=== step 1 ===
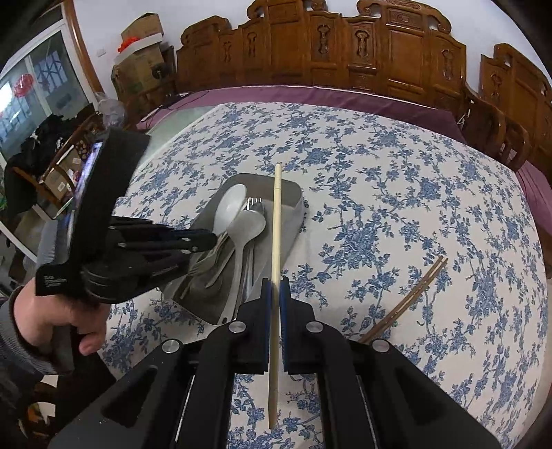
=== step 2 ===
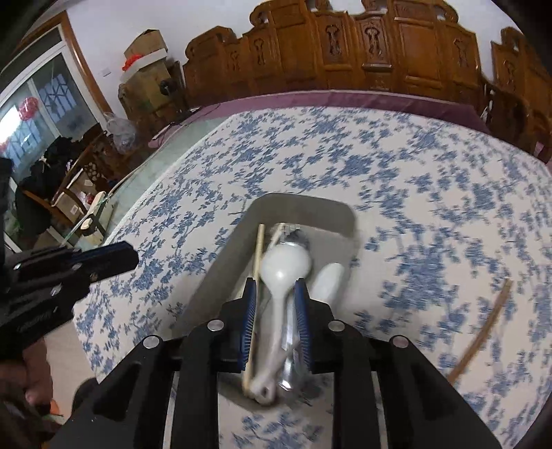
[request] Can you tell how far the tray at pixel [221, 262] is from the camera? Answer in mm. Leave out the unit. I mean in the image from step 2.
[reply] 215
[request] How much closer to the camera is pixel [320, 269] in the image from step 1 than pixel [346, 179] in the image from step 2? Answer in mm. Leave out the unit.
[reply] 44
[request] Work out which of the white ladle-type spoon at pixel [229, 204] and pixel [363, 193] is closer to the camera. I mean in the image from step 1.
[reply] white ladle-type spoon at pixel [229, 204]
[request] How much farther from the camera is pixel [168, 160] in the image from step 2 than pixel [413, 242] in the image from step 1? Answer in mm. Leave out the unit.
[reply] 331
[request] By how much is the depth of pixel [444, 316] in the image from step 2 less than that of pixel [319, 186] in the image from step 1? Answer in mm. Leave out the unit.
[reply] 196
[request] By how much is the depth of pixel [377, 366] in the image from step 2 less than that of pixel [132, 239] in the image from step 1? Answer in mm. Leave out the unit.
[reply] 93
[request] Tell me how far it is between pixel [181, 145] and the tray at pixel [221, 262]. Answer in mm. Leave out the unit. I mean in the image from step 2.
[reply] 603
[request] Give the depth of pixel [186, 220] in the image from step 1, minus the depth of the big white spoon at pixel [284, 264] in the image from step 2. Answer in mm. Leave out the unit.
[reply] 142
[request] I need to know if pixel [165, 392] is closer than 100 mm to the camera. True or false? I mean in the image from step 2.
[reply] true
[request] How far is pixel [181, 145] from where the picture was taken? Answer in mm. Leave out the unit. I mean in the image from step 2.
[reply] 639
